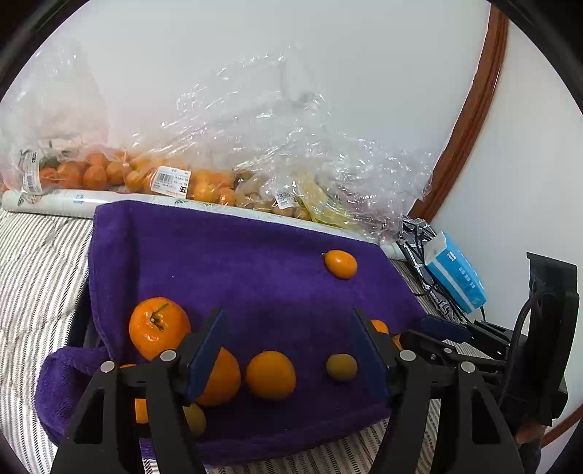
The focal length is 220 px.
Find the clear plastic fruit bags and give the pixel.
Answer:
(254,153)

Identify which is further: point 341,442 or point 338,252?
point 338,252

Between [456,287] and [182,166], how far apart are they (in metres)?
0.49

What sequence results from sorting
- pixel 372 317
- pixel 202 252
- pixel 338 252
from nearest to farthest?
pixel 202 252 → pixel 372 317 → pixel 338 252

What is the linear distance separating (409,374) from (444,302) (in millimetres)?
350

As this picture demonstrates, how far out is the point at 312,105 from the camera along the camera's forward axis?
12.83 inches

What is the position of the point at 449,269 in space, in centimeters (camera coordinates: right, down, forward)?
(28.8, 2.9, 32.4)

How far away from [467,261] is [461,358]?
325 millimetres

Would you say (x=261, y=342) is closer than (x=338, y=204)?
Yes

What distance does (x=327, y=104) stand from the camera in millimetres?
336

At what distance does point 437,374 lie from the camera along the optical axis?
0.06 m

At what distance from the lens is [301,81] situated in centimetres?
29.4

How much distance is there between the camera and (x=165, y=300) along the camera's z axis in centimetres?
12.4

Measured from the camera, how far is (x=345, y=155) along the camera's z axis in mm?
324

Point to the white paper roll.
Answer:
(54,202)

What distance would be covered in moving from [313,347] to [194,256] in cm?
13.9

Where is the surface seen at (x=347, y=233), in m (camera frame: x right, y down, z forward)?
(0.084, -0.029, 0.307)

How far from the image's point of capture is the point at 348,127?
1.246 ft

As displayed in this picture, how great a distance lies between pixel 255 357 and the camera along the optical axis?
0.14 m
